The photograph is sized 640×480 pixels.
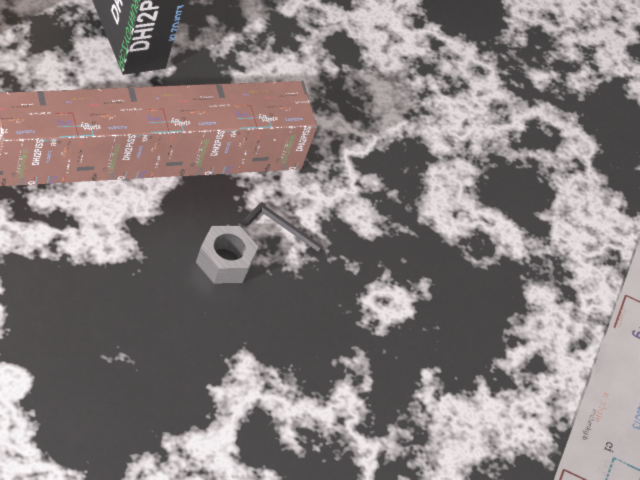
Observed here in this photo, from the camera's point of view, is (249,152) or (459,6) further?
(459,6)

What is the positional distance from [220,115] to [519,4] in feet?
0.98

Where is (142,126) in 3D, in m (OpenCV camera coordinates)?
(-0.111, -0.071, 1.227)

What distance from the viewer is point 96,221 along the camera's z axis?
1.24 m

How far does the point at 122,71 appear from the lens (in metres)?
1.31

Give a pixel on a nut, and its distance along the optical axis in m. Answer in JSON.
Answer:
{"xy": [231, 243], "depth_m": 1.242}

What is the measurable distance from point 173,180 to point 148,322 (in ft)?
0.37

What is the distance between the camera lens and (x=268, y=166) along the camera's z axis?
4.223 ft

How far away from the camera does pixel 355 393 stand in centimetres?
120.8

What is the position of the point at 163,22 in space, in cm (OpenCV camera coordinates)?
(-10.2, -14.2, 127.9)

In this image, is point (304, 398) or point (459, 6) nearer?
point (304, 398)

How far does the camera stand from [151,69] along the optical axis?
51.84 inches

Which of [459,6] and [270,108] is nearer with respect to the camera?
[270,108]

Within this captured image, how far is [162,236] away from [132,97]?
9.0 cm

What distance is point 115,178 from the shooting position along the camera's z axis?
1.26 metres

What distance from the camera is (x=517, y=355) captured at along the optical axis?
1.25 metres

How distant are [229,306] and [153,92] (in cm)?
14.5

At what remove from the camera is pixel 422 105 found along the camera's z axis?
1.36 metres
